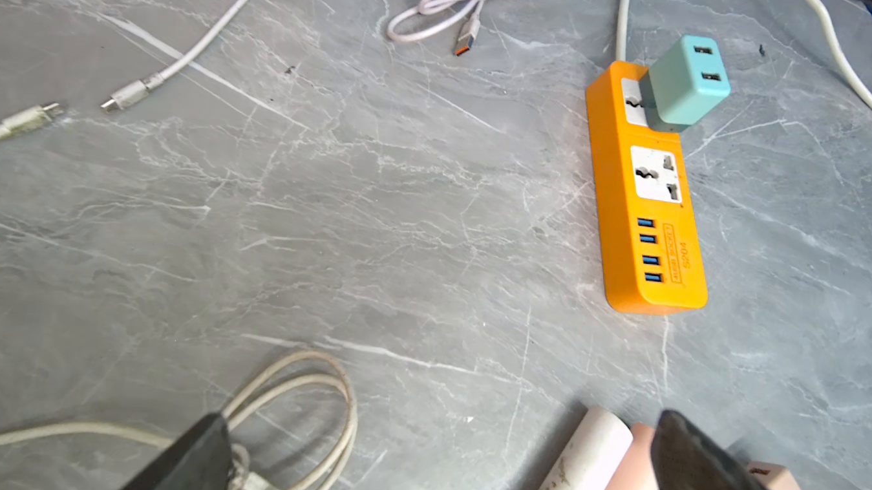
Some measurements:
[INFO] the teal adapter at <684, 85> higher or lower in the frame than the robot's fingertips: higher
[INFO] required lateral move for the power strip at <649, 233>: right
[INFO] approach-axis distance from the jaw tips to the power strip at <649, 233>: 16.2 centimetres
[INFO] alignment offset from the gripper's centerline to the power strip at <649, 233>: right: 12.5 centimetres; down: 5.3 centimetres
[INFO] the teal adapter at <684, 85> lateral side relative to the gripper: right
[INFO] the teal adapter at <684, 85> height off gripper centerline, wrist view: up: 2.3 centimetres
